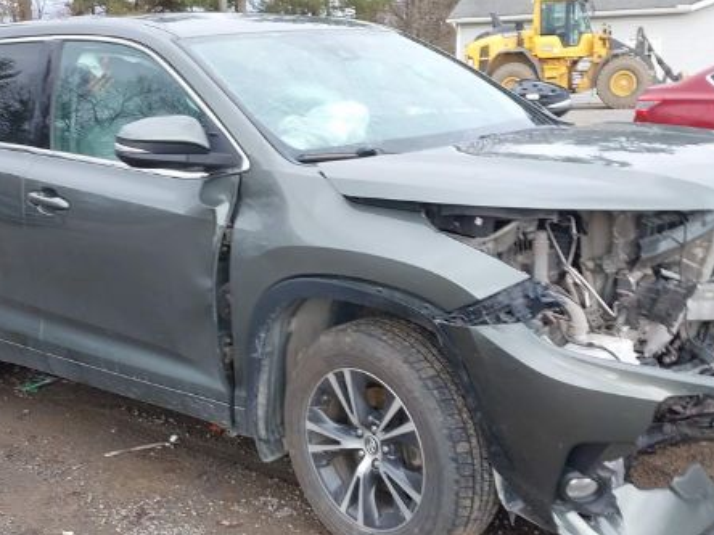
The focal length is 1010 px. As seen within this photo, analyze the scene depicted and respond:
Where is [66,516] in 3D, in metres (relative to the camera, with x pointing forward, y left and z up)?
(3.72, 1.09, -0.94)

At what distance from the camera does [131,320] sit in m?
3.80

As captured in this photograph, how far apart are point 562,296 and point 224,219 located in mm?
1163

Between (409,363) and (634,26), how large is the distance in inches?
1298

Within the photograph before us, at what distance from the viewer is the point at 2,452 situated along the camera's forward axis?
435 centimetres

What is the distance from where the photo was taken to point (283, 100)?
371 centimetres

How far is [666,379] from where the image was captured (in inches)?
111

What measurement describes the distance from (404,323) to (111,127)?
154cm

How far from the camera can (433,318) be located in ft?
9.65

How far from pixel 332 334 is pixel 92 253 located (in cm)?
115

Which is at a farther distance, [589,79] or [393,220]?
[589,79]

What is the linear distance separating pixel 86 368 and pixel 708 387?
237 cm

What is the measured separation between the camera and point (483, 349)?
2858 mm

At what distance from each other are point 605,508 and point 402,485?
0.62 metres

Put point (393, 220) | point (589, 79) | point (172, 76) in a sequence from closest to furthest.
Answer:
point (393, 220) → point (172, 76) → point (589, 79)

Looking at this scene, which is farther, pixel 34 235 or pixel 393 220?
pixel 34 235

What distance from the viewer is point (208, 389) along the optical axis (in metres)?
3.60

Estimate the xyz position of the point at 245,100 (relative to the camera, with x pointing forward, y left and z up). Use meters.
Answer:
(3.60, 0.40, 0.59)

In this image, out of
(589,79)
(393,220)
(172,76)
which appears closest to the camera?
(393,220)

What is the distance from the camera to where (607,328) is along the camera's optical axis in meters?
3.26

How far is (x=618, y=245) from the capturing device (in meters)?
3.31

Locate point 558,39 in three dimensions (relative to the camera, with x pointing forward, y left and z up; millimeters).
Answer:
(24893, -4856, 5506)
